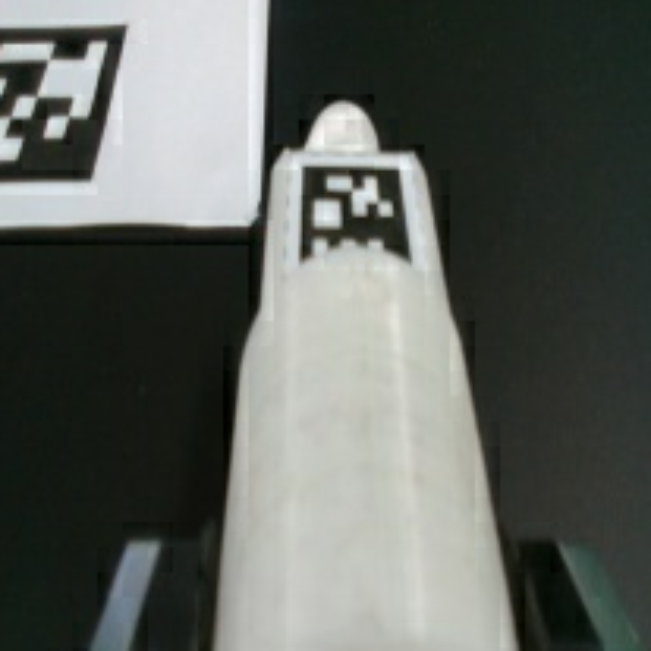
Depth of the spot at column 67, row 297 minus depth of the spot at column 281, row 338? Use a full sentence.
Seen from the camera, the spot at column 67, row 297 lies further off than the spot at column 281, row 338 by about 0.059 meters.
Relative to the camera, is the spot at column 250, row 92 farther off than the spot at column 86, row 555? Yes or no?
Yes.
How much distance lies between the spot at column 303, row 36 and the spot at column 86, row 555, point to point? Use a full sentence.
The distance of the spot at column 303, row 36 from the spot at column 86, row 555 is about 0.119 meters.
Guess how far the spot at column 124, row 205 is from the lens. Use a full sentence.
The spot at column 124, row 205 has a depth from the camera of 0.141 meters.
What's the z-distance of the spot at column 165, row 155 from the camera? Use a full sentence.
In this image, the depth of the spot at column 165, row 155 is roughly 0.149 meters.
